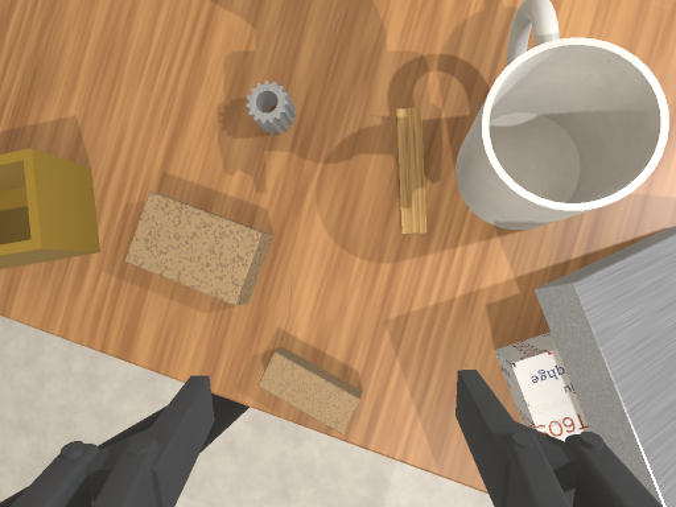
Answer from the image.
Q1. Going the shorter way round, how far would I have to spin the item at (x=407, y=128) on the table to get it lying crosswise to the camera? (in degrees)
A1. roughly 88 degrees

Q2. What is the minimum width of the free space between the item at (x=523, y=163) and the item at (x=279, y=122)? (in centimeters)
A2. roughly 10.4 cm

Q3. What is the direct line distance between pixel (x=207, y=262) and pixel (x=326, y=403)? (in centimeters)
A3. roughly 10.7 cm

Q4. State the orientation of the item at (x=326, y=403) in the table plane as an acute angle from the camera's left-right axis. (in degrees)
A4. roughly 27 degrees

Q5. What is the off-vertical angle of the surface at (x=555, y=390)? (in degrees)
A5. roughly 90 degrees

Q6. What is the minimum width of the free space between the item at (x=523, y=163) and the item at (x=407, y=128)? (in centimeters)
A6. roughly 1.9 cm

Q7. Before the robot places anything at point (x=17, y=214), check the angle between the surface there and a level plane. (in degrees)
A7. roughly 0 degrees

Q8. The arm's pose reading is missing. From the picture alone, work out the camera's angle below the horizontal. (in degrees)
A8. roughly 82 degrees

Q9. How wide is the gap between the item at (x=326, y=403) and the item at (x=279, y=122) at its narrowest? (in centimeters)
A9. roughly 13.4 cm

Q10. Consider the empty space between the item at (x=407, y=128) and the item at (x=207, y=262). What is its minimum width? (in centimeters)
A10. roughly 8.0 cm

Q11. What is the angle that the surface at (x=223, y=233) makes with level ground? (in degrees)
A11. roughly 0 degrees

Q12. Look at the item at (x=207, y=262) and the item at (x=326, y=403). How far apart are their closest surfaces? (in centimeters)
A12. roughly 3.4 cm

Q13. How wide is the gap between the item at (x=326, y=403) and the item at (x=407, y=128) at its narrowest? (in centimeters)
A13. roughly 9.5 cm

